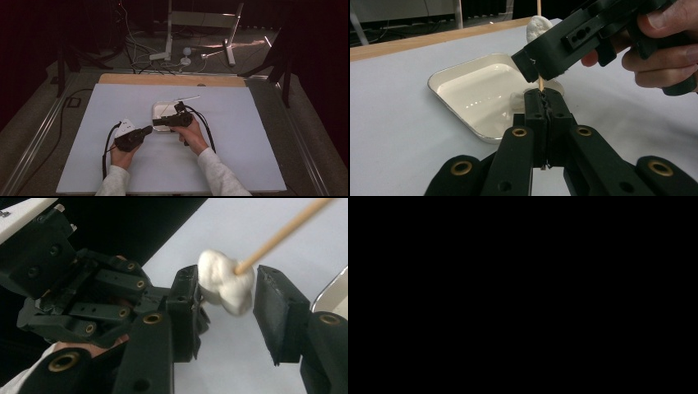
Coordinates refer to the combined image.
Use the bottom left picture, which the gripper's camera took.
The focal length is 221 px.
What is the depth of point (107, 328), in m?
0.161
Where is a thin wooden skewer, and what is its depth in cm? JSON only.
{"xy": [307, 209], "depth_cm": 23.3}
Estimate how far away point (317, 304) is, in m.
0.169
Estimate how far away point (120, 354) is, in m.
0.065
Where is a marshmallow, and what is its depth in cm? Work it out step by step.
Position in the image: (224, 282)
Edges: (198, 269), (251, 295)
Apparent span = √((251 − 198)² + (295 − 269)²) = 59 px
Physical span ≈ 2.9 cm
Distance = focal length × physical span ÷ apparent span = 221 × 2.9 ÷ 59 = 10.9 cm
